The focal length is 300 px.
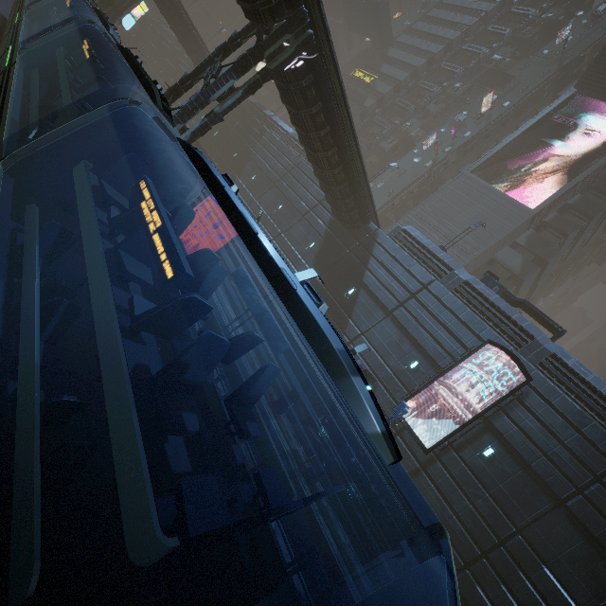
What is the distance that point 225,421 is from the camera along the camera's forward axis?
402cm

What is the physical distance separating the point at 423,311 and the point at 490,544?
1179 centimetres

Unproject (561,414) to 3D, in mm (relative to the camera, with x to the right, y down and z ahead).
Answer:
(12527, 5382, 14656)

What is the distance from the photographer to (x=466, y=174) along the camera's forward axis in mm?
34875

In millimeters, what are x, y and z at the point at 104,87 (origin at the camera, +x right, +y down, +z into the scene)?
(-4885, -5304, 7461)

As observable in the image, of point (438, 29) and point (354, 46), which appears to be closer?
point (438, 29)

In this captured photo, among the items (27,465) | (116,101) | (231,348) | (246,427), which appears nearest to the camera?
(27,465)

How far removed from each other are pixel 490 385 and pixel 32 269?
1889cm

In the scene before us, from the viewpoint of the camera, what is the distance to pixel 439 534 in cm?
1450

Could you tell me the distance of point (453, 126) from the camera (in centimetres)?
3838

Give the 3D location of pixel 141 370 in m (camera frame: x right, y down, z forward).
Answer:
(-1.73, 0.73, 3.25)

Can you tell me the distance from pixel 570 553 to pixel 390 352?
447 inches

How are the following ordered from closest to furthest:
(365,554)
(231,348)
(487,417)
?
(231,348), (365,554), (487,417)

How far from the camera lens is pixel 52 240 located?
5312 mm

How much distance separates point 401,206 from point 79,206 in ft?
134

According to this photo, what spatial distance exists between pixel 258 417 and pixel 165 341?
173 cm

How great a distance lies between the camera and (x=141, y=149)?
241 inches

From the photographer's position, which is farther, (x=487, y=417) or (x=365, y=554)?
(x=487, y=417)

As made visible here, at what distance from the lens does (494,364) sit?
16.9 metres

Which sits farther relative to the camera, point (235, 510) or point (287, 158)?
point (287, 158)

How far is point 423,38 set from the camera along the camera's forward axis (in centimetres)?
4609

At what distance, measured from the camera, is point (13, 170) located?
540cm

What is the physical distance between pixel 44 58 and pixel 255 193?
21.0m
